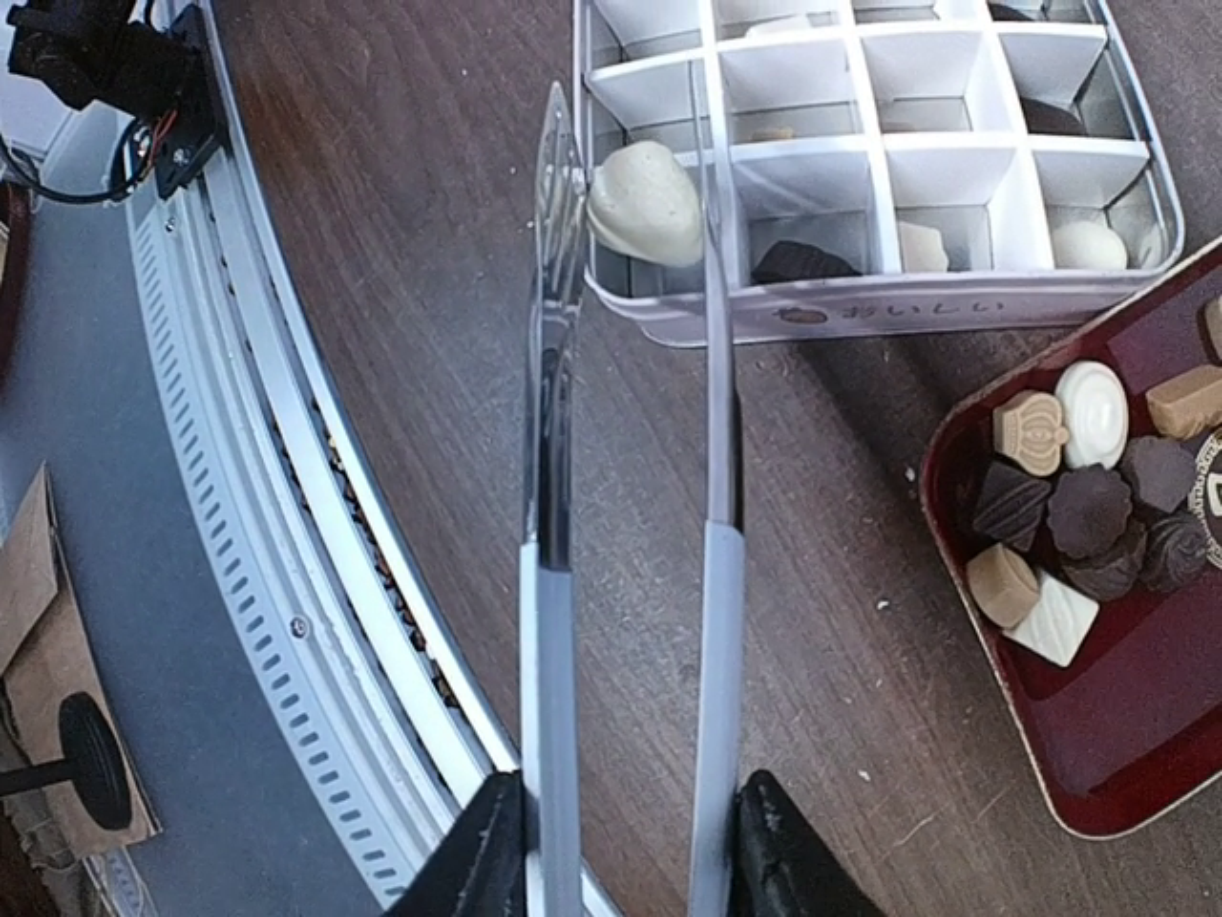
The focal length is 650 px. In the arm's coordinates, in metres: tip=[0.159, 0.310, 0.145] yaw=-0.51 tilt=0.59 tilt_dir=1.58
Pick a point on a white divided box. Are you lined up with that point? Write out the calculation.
White divided box: at (863, 119)
Spot straight below the gripper: (631, 800)
Gap right in the image ≈ 0.049 m
Gap up in the image ≈ 0.157 m
Image right, in the arm's axes = (cos(yaw), sin(yaw)) = (cos(-0.51), sin(-0.51)) = (0.873, -0.488)
Image up, in the arm's axes = (-sin(yaw), cos(yaw)) = (0.488, 0.873)
Move = gap right × image right + gap up × image up = 0.049 × (0.873, -0.488) + 0.157 × (0.488, 0.873) = (0.119, 0.113) m
Goal = tip + move = (0.159, 0.310) + (0.119, 0.113) = (0.278, 0.423) m
Distance to move = √(0.119² + 0.113²) = 0.164 m
Lined up (within 0.02 m)? 0.164 ≥ 0.02, so no
